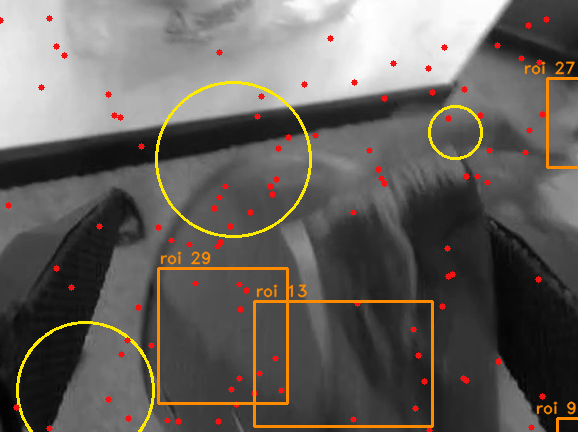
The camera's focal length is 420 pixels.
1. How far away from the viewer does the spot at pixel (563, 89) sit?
104.8 centimetres
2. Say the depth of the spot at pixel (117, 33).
33.2 centimetres
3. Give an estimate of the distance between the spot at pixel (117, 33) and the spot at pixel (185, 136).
22.5 centimetres
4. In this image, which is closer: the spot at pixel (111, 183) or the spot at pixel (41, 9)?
the spot at pixel (41, 9)
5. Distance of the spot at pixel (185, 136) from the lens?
55.5 centimetres
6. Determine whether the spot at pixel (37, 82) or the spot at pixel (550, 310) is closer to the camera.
the spot at pixel (550, 310)
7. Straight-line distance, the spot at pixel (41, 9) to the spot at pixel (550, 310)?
40.7 centimetres
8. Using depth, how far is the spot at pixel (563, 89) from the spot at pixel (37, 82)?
112.2 centimetres
